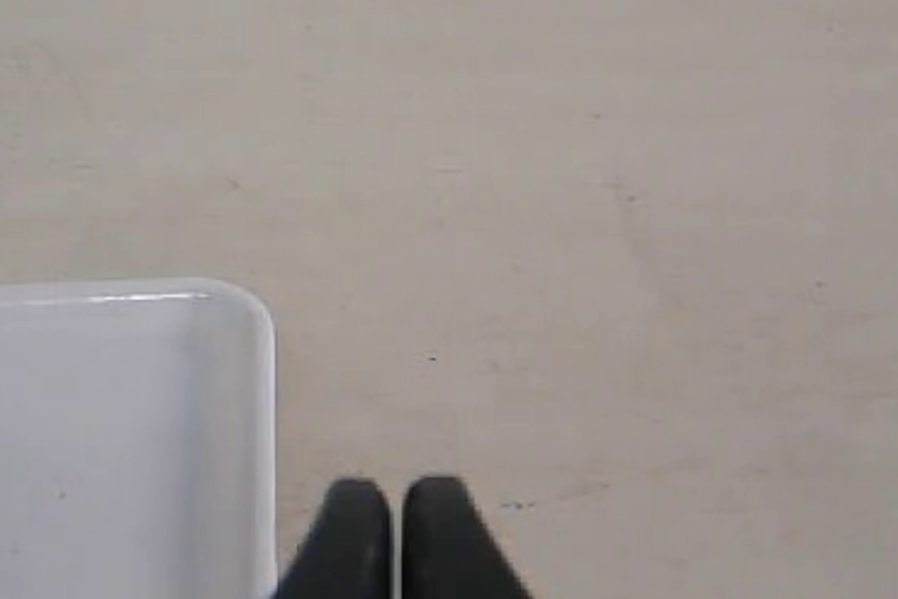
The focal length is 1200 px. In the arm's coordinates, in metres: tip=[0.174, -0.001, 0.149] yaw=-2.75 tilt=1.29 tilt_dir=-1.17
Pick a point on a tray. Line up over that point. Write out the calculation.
Tray: at (54, 536)
Going straight down, the gripper lands: below the picture
Gap right in the picture: about -0.095 m
Gap up in the picture: about 0.141 m
Picture right, in the arm's axes = (cos(yaw), sin(yaw)) = (cos(-2.75), sin(-2.75)) = (-0.924, -0.382)
Picture up, in the arm's axes = (-sin(yaw), cos(yaw)) = (0.382, -0.924)
Move = gap right * picture right + gap up * picture up = -0.095 * (-0.924, -0.382) + 0.141 * (0.382, -0.924) = (0.142, -0.094) m
Target = tip + move = (0.174, -0.001) + (0.142, -0.094) = (0.316, -0.095) m
Distance to move = sqrt(0.142^2 + (-0.094)^2) = 0.170 m
Lined up before the move (within 0.02 m)? 0.170 >= 0.02, so no
